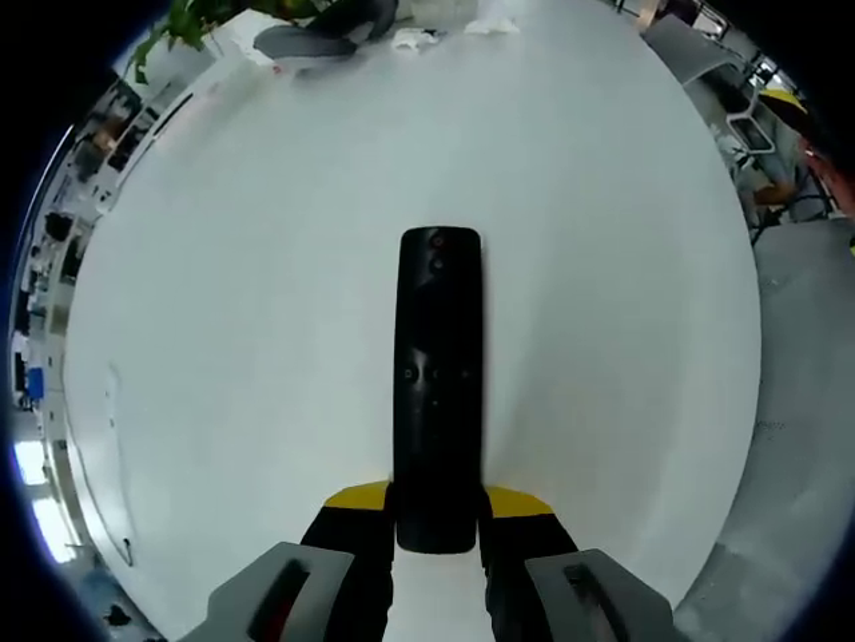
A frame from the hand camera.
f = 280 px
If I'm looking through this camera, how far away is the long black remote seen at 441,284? 11.2 cm
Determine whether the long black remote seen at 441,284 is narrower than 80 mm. yes
